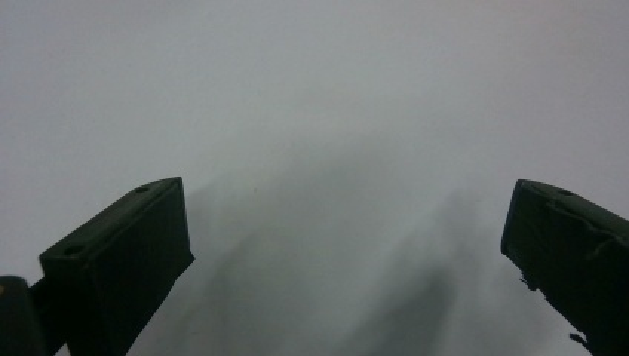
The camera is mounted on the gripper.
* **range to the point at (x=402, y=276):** 4.4 inches.
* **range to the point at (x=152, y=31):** 6.5 inches.
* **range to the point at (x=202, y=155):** 5.2 inches.
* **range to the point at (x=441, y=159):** 5.4 inches.
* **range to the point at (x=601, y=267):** 2.4 inches.
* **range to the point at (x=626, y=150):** 5.6 inches.
